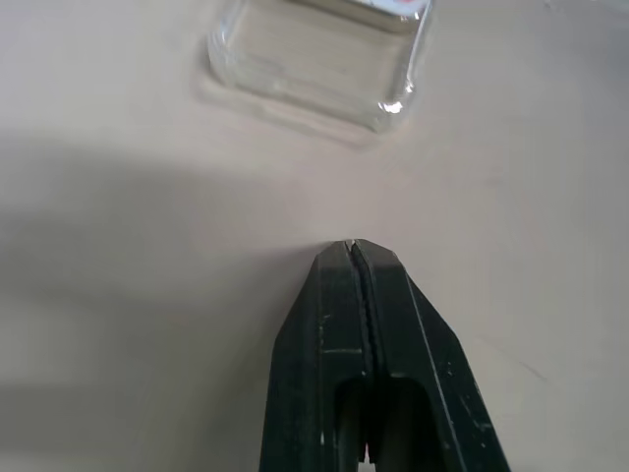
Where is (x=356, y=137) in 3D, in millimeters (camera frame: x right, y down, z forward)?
(12, -29, 112)

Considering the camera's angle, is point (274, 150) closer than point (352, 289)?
No

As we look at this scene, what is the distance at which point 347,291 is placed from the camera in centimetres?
7.0

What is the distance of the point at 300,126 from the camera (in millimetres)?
111

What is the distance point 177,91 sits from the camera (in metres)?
0.11

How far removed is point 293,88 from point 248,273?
0.06 m

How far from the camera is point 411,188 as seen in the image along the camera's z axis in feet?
0.36

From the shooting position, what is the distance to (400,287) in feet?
0.23

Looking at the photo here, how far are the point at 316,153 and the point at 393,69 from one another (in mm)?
38

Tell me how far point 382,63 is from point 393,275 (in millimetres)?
76

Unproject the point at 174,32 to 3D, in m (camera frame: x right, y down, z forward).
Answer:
(-0.042, -0.061, 0.115)

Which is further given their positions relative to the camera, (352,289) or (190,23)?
(190,23)

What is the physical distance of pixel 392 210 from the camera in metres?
0.11

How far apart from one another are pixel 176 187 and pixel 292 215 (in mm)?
31

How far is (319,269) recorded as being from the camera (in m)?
0.08

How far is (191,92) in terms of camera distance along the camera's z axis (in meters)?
0.11

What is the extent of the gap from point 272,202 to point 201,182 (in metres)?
0.02

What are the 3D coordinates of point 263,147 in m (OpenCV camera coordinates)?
(-0.014, -0.025, 0.108)

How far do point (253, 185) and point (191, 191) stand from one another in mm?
16

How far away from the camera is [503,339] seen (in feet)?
0.32

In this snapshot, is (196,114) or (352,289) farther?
(196,114)
